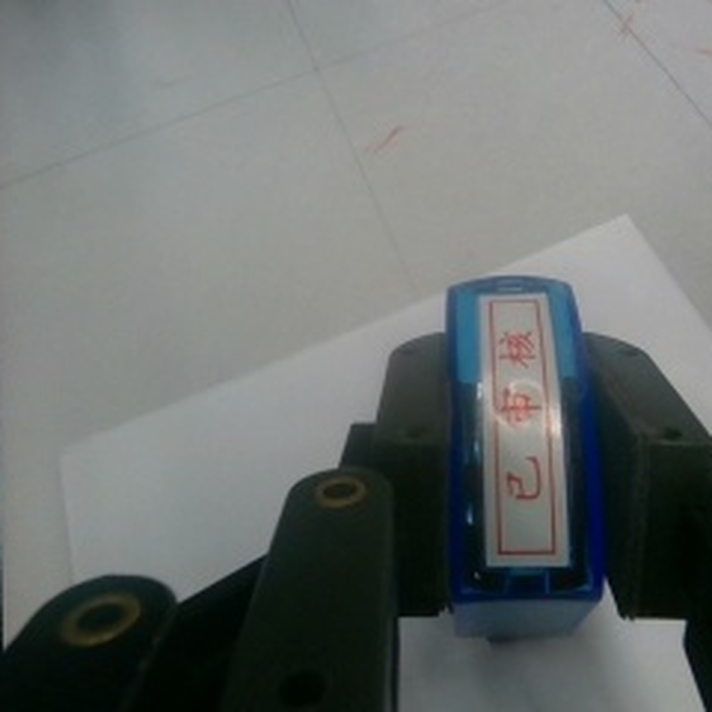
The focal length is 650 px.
Q1. What would you say the width of the white label is? Tell me briefly.
A1. About 10 millimeters, judging by the image.

Q2. What is the longest measurement of the white label? Tell me briefly.
A2. It measures roughly 39 millimeters.

Q3. Find the depth of the white label. Tell me briefly.
A3. The depth is 86 millimeters.

